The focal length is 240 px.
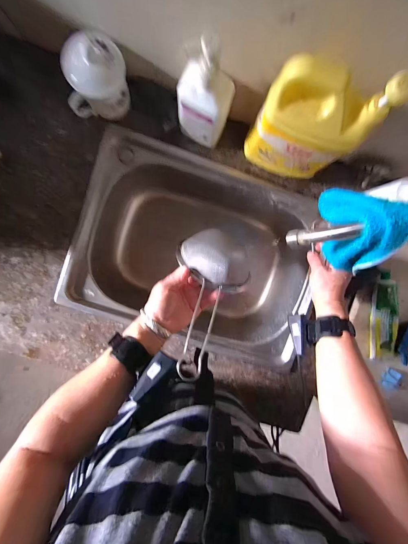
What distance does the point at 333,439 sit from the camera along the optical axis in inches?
12.04

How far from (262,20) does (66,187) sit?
0.431m

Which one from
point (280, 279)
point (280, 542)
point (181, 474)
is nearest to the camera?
point (280, 542)

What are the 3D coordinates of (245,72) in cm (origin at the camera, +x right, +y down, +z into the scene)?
(6.5, -31.4, 38.2)

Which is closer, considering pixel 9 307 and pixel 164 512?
pixel 164 512

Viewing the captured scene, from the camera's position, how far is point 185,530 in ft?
0.544

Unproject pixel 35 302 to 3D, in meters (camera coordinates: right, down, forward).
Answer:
(-0.351, 0.064, 0.500)

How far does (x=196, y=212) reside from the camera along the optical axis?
70.5cm

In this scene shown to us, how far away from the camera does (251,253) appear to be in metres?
0.710

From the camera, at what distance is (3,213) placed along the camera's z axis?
1.549ft

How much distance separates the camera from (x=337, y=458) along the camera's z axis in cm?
28.9

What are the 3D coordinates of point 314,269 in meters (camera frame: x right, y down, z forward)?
(0.192, -0.004, 0.420)

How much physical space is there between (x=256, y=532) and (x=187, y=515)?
0.049 m

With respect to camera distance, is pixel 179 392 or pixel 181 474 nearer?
pixel 181 474

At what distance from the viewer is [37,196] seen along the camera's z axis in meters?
0.472

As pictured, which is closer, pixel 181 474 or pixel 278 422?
pixel 181 474

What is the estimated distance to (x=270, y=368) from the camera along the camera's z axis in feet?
1.808

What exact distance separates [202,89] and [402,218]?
320 millimetres

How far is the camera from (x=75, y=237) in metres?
0.493

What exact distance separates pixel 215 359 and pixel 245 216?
0.395 m

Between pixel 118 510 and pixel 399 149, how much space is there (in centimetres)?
67.9

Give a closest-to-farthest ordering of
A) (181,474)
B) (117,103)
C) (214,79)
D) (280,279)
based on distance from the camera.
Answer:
(181,474) → (214,79) → (117,103) → (280,279)

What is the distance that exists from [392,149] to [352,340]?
395 millimetres
